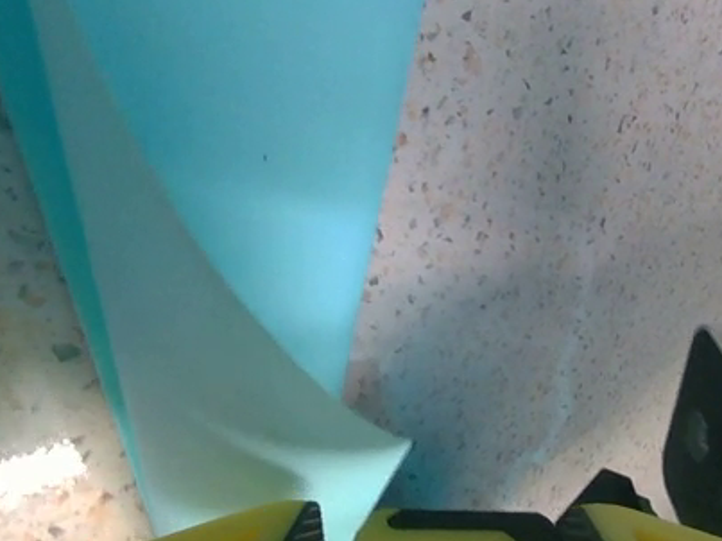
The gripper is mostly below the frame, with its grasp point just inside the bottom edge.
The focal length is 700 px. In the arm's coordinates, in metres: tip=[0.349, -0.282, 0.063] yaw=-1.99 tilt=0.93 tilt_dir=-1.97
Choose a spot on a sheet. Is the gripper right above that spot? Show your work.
Sheet: pixel (223, 119)
Spot straight below the gripper: (364, 487)
Offset right in the image ~ 0.010 m (measured parallel to the ground, though from here the point appears left of the landing spot)
Offset up in the image ~ 0.046 m
Image right, in the arm's axes = (cos(yaw), sin(yaw)) = (cos(-1.99), sin(-1.99)) = (-0.407, -0.913)
Image up, in the arm's axes = (-sin(yaw), cos(yaw)) = (0.913, -0.407)
Move = offset right * image right + offset up * image up = 0.010 * (-0.407, -0.913) + 0.046 * (0.913, -0.407) = (0.038, -0.028) m
New position = tip + move = (0.349, -0.282) + (0.038, -0.028) = (0.387, -0.310) m
Distance to move = sqrt(0.038**2 + (-0.028)**2) = 0.047 m
Lined up (within 0.02 m)? 0.047 >= 0.02, so no
